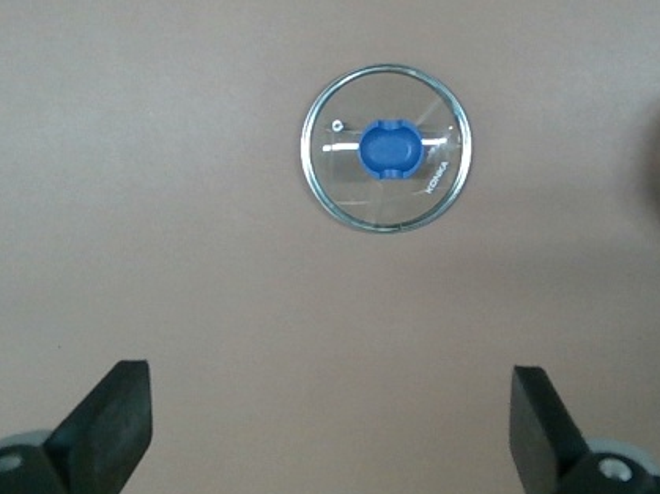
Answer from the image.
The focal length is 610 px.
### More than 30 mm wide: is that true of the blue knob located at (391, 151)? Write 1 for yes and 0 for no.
1

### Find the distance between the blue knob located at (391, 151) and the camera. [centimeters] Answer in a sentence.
The blue knob located at (391, 151) appears at a camera distance of 58 cm.

